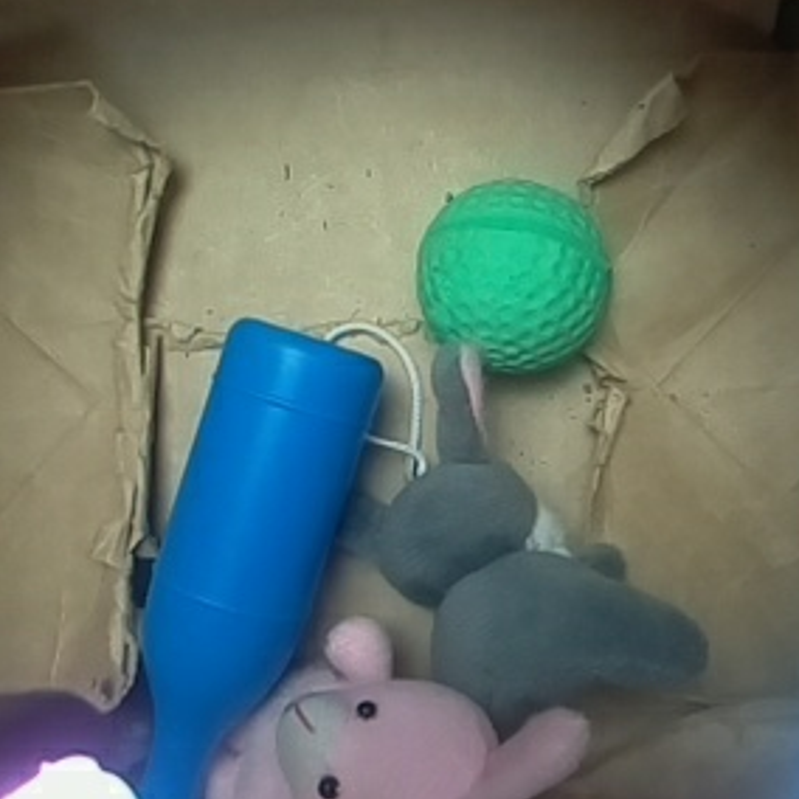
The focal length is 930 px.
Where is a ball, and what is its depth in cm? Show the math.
Location: (513, 279)
Endpoints: (417, 278), (611, 278)
Span in pixels = 611 - 417 = 194 px
Real span ≈ 4.1 cm
Distance from the camera = focal length * real span / span in pixels = 930 * 4.1 / 194 = 19.7 cm
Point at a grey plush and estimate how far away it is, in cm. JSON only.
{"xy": [507, 595], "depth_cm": 18.0}
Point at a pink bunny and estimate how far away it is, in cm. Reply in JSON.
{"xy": [384, 789], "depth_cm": 16.6}
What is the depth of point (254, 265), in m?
0.22
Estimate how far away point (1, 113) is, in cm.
21.8
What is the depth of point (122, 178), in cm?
21.7
